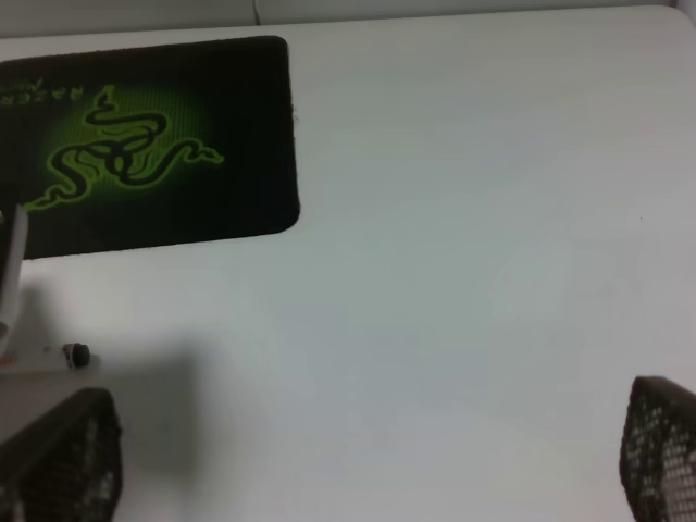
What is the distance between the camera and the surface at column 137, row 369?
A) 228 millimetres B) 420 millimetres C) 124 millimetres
B

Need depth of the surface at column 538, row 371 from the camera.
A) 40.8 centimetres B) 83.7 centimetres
A

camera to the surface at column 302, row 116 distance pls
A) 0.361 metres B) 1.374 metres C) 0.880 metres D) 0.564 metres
D

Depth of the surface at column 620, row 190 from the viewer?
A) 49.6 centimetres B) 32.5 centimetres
A

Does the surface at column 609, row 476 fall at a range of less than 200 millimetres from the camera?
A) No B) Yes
A

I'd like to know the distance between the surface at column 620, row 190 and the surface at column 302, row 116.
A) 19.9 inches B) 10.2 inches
B

